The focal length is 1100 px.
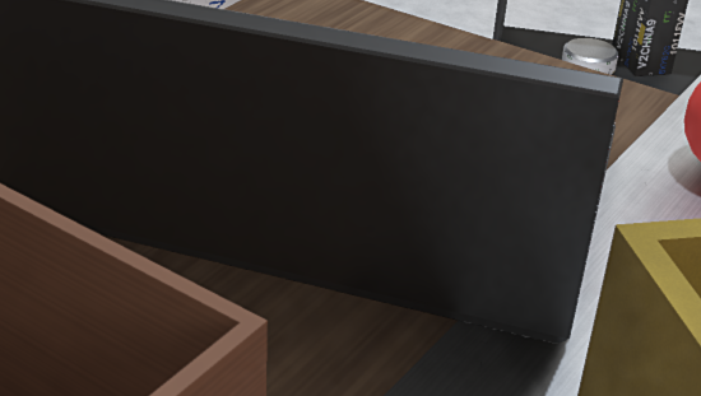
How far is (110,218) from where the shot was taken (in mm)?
544

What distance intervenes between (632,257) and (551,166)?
42 millimetres

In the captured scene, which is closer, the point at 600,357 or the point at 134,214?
the point at 600,357

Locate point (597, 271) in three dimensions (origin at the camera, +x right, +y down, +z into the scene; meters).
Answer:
(0.124, 0.037, 0.563)

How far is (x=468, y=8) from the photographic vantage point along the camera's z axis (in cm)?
273.5

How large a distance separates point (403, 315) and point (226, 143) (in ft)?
0.448

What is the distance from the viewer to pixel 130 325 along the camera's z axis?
0.282 meters

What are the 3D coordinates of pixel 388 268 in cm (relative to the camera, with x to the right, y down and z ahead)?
(1.7, 3.2, 49.9)

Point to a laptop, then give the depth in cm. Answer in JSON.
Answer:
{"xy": [254, 134], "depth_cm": 43.0}

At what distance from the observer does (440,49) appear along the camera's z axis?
360 mm

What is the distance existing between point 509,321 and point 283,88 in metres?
0.178

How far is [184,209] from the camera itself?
51.0 centimetres

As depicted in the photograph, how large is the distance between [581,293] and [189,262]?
19.4 cm

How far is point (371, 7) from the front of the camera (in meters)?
0.823

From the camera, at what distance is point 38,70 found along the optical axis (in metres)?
0.437

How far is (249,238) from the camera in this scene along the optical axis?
51.6 centimetres
